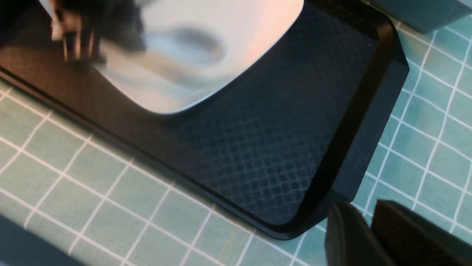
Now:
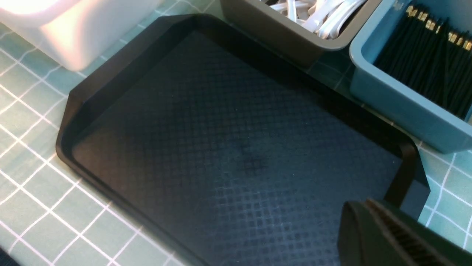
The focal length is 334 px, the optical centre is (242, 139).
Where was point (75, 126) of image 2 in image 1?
out of view
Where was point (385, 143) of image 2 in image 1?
[360, 25]
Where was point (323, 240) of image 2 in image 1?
[296, 132]
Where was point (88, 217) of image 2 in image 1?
[27, 129]
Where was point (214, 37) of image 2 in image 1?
out of view
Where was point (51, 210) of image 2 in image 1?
out of view
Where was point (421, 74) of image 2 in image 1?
out of view
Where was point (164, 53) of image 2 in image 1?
out of view
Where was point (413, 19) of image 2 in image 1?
out of view
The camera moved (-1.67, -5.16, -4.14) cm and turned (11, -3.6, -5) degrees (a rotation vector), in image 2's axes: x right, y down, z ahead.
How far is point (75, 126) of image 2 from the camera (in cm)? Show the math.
Match in image 1: out of view, so can't triangulate
Depth by eye ≈ 41.4 cm
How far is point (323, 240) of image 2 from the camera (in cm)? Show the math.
Match in image 1: (296, 132)
Lens distortion: small
With the camera's turn undone = (296, 132) rotated by (-11, 3.6, 5) degrees = (316, 203)
Parallax in y = 203 - 240 = -37 px
Pixels from centre = 203 - 139 = 64 px
Depth = (focal length * move down - pixels from centre * move ahead) / parallax = (334 * (-5.16) - 64 * (-4.14)) / (-37) = (-1723.44 - (-264.96)) / (-37) = -1458.48 / (-37) = 39.4 cm
